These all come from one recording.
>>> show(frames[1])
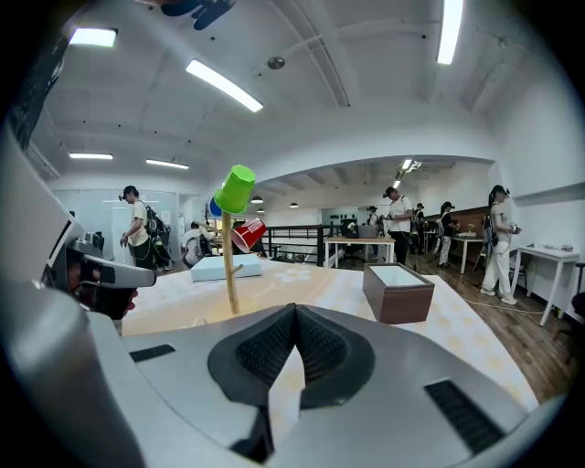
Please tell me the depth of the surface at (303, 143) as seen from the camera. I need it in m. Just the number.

2.83

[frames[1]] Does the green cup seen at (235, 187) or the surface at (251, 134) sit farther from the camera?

surface at (251, 134)

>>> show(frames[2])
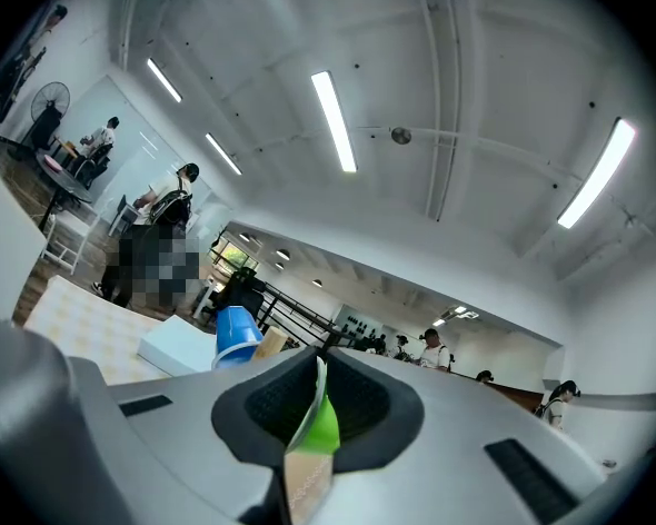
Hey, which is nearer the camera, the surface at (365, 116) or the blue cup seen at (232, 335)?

blue cup seen at (232, 335)

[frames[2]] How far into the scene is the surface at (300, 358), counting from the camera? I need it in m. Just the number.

0.09

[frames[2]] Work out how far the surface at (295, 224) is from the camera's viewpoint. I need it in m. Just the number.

3.94

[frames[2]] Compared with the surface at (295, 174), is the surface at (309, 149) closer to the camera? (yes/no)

yes

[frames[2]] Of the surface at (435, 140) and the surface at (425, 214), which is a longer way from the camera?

surface at (425, 214)

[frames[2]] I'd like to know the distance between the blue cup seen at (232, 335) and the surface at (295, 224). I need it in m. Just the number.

3.97

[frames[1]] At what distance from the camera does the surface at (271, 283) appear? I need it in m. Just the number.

0.54

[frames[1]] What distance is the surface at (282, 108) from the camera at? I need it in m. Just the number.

2.58

